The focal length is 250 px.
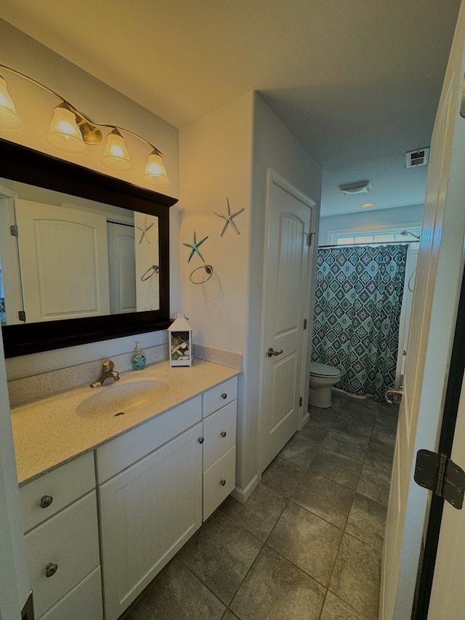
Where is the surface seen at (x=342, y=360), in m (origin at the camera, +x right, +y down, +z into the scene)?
(1.39, 0.63, 3.12)

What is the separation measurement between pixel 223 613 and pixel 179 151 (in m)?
2.49

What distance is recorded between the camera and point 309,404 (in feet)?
9.29

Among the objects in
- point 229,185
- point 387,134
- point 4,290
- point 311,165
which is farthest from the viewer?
point 311,165

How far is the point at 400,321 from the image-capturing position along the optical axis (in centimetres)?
282

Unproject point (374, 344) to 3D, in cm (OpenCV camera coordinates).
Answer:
(169, 41, 293)

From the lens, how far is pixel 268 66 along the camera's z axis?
1193mm

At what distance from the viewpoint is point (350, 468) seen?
1.88 metres

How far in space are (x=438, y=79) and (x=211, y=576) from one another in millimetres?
2678

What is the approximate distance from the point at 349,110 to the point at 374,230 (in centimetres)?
242

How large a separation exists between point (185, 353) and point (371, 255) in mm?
2500

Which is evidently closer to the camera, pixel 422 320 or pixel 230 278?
pixel 422 320

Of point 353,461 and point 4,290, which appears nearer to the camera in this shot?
point 4,290

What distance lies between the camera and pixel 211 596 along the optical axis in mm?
1104

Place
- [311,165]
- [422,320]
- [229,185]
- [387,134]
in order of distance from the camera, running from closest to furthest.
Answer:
1. [422,320]
2. [229,185]
3. [387,134]
4. [311,165]

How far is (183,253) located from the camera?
176cm

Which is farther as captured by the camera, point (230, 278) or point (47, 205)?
point (230, 278)

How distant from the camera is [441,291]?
53 cm

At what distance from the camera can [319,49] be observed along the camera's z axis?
1108 mm

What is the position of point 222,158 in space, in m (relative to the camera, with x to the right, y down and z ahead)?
(-0.06, -0.91, 1.48)

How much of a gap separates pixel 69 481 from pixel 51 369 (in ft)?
1.91

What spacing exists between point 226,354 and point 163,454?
653 mm

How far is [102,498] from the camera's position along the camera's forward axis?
34.5 inches
